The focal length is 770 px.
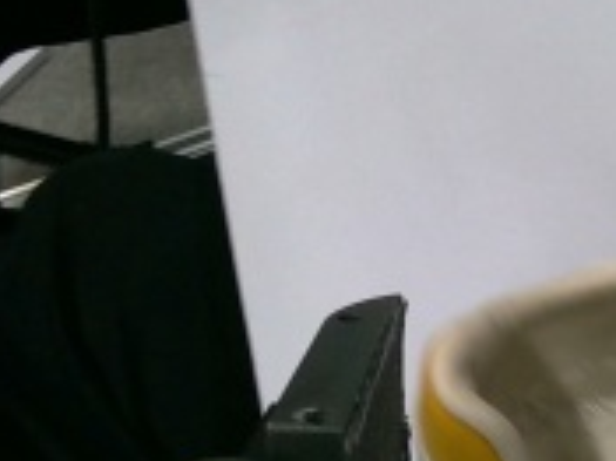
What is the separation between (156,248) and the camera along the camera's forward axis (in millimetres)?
354

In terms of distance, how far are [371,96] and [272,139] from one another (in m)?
0.039

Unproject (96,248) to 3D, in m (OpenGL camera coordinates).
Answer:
(-0.089, -0.009, -0.360)

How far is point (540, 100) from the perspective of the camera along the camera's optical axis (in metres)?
0.259

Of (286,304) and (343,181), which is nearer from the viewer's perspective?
(286,304)

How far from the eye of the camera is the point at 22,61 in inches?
62.13

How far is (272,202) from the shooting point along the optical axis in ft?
0.883

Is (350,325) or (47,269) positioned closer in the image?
(350,325)

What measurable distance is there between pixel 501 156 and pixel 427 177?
0.083ft

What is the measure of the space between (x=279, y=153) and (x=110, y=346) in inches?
4.54

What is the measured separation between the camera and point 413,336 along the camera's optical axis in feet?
0.713

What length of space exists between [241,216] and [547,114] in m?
0.109

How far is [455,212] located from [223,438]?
0.142 m

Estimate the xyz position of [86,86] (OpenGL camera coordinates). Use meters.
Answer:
(-0.382, 0.254, -1.514)

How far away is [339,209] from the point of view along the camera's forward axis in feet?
0.847

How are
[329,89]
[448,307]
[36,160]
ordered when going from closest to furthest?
[448,307] → [329,89] → [36,160]

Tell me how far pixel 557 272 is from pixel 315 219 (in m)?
0.084

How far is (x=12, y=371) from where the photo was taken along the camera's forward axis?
0.329 m

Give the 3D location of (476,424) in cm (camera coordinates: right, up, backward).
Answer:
(2.9, -3.3, -12.6)

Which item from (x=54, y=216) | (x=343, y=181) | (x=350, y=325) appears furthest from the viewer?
(x=54, y=216)

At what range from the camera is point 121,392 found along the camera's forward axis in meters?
0.327

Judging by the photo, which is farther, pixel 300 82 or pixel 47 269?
pixel 47 269

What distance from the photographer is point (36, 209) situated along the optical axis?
382 millimetres
